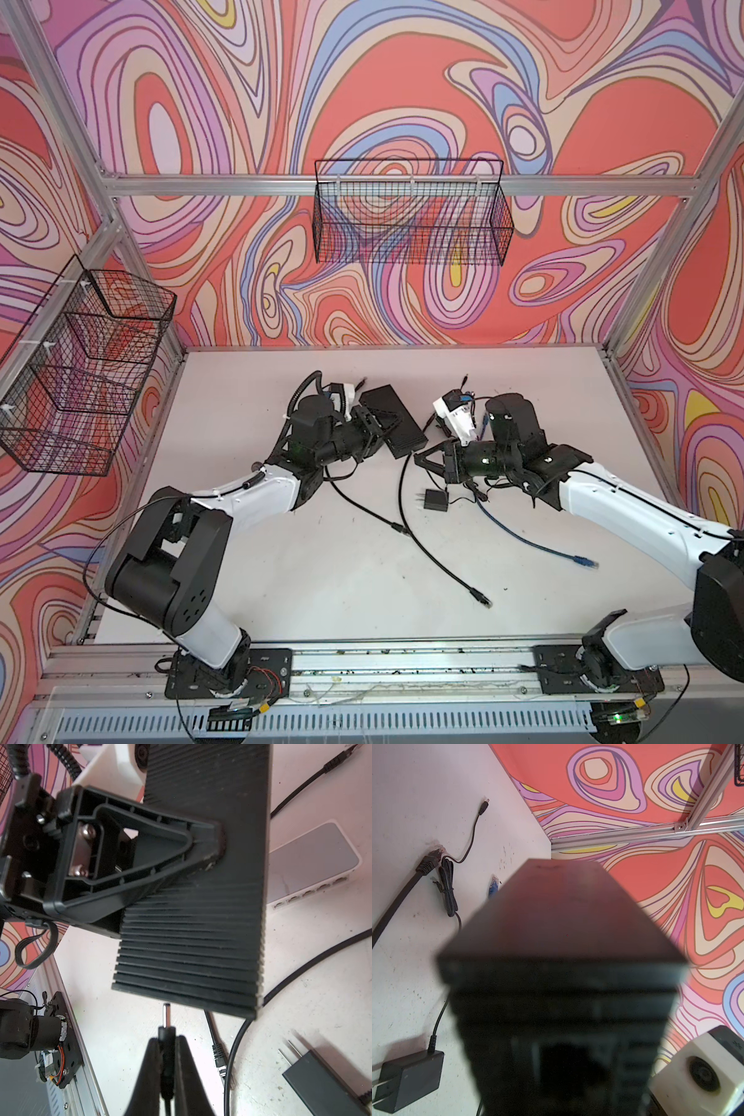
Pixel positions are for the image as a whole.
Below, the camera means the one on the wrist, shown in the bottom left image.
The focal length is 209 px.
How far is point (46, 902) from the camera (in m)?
0.10
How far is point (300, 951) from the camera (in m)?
0.23
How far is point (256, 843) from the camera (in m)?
0.09
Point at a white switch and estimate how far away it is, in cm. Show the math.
Location: (310, 863)
Edge pixels: (293, 839), (319, 891)
Size in pixels = √((319 − 293)² + (891 − 839)²) = 58 px
Physical size ≈ 6.9 cm
Depth = focal length × physical size / size in pixels = 209 × 6.9 / 58 = 24.9 cm
